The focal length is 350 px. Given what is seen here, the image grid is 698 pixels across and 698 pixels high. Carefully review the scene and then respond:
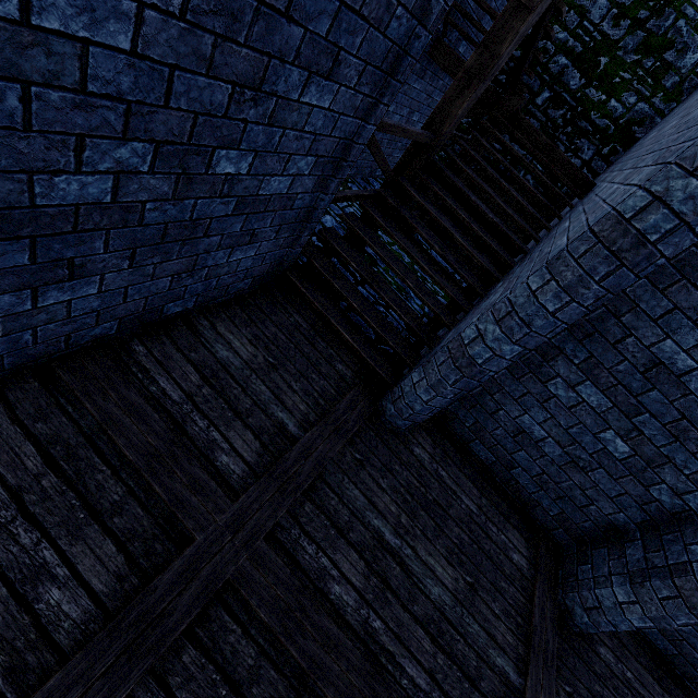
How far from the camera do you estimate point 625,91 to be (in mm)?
7680

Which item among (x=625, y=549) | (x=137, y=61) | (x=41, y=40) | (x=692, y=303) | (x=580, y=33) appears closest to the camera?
(x=41, y=40)

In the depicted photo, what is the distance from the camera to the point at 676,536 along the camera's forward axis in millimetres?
3572

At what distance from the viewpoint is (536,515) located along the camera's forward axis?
14.9ft

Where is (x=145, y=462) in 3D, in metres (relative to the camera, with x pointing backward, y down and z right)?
(-2.50, 0.82, -1.46)

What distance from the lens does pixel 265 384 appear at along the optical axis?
11.6 feet

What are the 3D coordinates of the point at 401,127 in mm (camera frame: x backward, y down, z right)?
(-3947, -2510, 598)

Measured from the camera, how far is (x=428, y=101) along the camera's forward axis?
8.22 m

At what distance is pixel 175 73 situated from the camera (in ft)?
5.41

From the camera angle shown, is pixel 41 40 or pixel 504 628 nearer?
pixel 41 40

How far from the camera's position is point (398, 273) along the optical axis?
4656 mm

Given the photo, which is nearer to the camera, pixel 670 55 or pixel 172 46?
pixel 172 46

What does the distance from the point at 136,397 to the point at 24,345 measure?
760mm

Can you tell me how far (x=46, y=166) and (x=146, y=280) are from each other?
45.5 inches

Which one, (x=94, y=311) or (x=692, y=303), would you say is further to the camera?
(x=692, y=303)

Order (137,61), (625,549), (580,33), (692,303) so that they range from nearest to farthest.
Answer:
(137,61) < (692,303) < (625,549) < (580,33)

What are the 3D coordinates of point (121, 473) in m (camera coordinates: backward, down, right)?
(-2.42, 0.86, -1.57)

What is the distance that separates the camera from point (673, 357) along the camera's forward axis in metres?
3.18

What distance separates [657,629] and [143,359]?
6.61 m

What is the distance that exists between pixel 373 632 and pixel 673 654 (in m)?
4.42

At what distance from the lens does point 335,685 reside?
236 centimetres

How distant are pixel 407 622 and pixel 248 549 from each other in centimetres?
151

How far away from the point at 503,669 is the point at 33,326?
15.2ft
